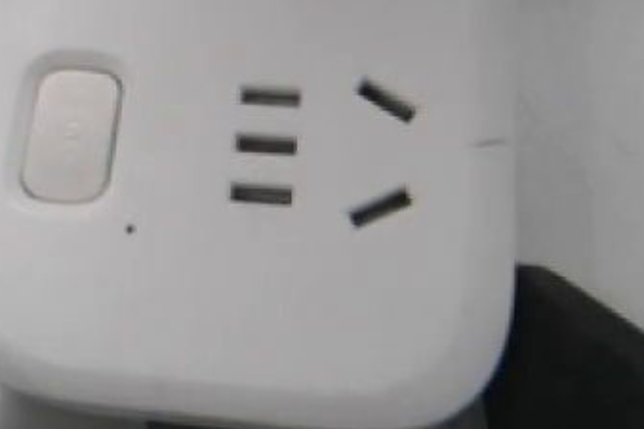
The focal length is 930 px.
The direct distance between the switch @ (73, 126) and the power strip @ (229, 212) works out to 23mm.
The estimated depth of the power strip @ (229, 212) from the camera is 112mm.
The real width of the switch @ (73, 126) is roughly 11mm.
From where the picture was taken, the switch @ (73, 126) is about 118mm away.
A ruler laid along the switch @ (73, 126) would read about 17mm.
